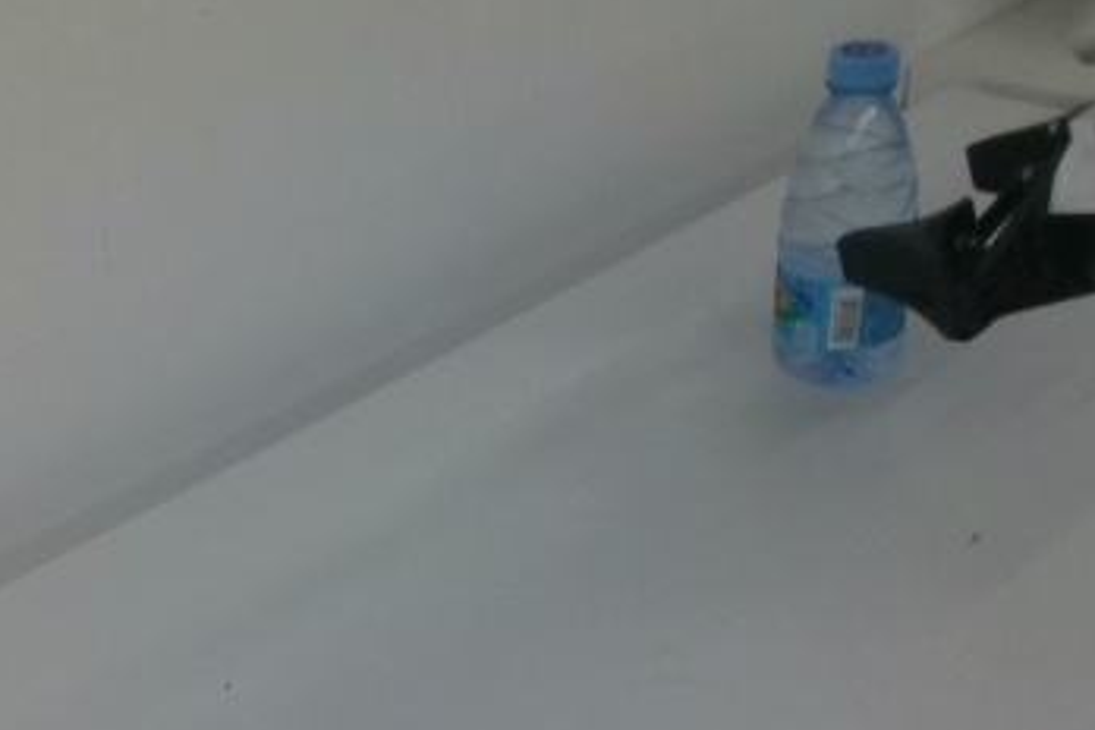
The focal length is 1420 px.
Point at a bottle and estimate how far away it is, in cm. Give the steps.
Position in the image: (838, 325)
Edges: (832, 386), (863, 41)
Apparent span = sqrt((863 - 832)**2 + (386 - 41)**2) = 346 px
Physical span ~ 16.5 cm
Distance = focal length * physical span / apparent span = 1420 * 16.5 / 346 = 67.7 cm
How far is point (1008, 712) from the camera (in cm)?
54.3
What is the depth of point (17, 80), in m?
0.62
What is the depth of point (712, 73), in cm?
88.9
